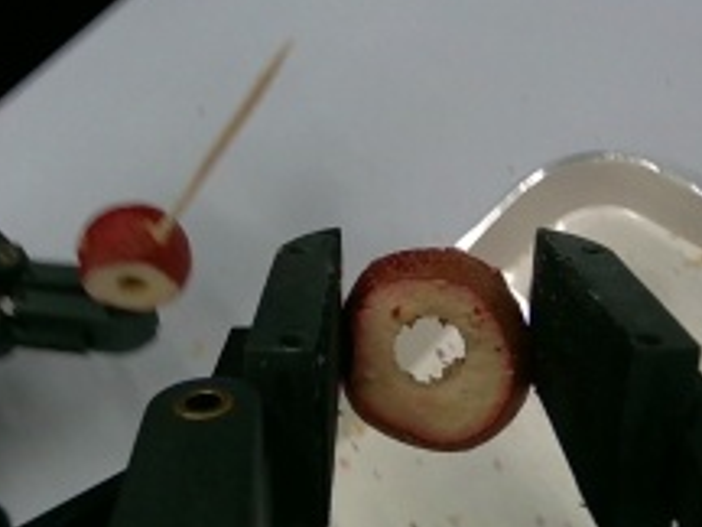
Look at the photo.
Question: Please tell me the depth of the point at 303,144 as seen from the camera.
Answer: Roughly 30.0 cm

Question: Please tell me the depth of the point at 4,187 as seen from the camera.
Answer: Roughly 39.4 cm

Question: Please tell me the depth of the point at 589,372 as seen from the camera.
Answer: Roughly 7.9 cm

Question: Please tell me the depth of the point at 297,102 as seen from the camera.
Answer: Roughly 31.5 cm

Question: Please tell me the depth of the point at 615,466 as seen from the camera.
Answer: Roughly 7.3 cm

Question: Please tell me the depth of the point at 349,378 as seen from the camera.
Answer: Roughly 8.9 cm

